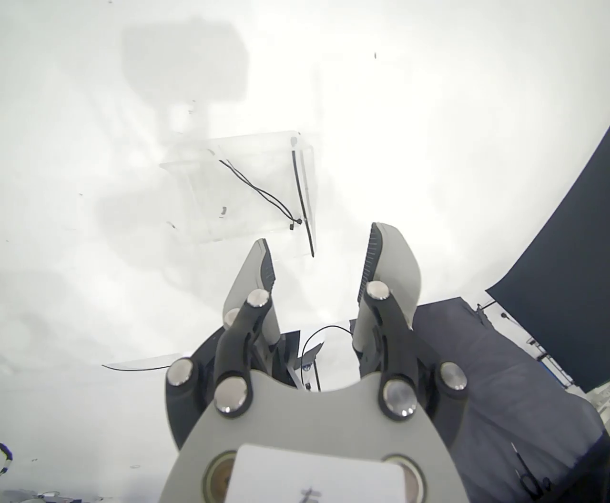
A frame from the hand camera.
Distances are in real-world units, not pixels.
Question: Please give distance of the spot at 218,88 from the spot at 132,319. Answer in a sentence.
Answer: The distance is about 237 mm.

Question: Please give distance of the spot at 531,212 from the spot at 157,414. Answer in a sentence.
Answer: The distance is about 2078 mm.

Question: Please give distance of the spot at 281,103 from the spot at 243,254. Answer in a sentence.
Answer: The distance is about 132 mm.

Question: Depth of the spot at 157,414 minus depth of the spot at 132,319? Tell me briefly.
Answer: 1159 mm behind.

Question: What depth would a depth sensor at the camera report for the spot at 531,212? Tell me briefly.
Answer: Close to 313 mm.

